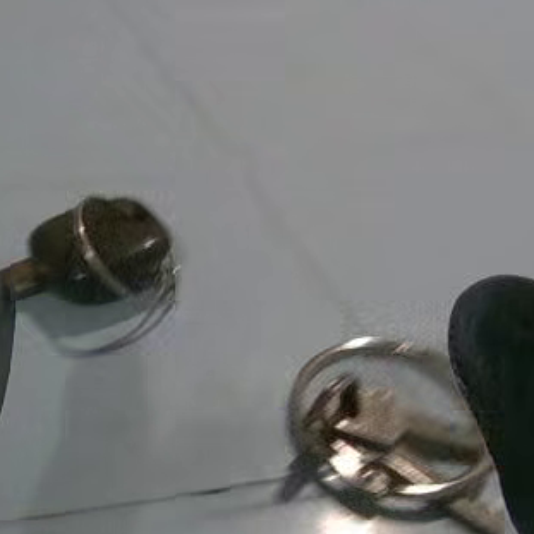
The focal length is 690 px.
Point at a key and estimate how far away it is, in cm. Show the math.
Position in the image: (103, 251)
Opposite edges: (30, 250), (172, 250)
Size in the image = 172 - 30 = 142 px
Physical size ~ 3.3 cm
Depth = focal length * physical size / size in the image = 690 * 3.3 / 142 = 16.0 cm
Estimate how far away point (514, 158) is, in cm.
20.4
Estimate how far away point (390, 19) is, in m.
0.283
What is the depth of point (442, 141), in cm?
21.1
